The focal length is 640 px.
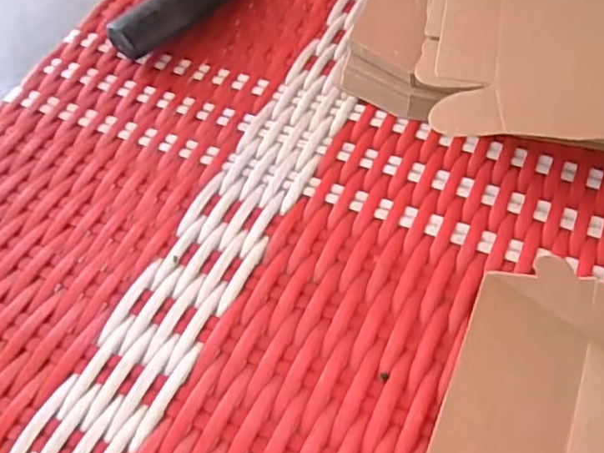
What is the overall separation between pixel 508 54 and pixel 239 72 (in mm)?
155

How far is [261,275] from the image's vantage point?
30.2 cm

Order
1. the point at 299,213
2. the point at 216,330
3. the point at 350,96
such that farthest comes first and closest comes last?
the point at 350,96, the point at 299,213, the point at 216,330

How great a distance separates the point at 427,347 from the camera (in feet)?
0.898

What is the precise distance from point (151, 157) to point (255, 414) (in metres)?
0.156

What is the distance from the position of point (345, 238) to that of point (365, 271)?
0.021 meters

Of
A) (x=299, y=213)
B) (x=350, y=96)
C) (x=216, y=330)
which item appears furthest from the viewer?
(x=350, y=96)

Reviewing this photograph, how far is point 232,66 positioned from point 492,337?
0.222 metres

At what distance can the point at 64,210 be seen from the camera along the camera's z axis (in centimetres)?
33.6

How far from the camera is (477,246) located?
300 mm

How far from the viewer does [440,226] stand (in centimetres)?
30.8

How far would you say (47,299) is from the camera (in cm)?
30.7

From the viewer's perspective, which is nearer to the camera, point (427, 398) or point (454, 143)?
point (427, 398)

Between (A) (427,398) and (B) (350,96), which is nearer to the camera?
(A) (427,398)

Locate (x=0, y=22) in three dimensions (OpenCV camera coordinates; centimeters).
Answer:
(-75.6, -51.4, 168.5)

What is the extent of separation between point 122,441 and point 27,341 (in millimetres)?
67

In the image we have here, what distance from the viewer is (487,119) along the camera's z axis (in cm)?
30.2

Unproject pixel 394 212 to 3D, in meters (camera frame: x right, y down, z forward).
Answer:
(0.046, -0.007, 0.315)

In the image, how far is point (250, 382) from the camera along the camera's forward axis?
0.894ft

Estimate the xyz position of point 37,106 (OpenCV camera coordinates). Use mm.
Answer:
(-150, -69, 381)

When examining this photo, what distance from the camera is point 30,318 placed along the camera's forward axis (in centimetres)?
30.2

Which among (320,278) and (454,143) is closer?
(320,278)

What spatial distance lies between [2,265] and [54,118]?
0.321 ft
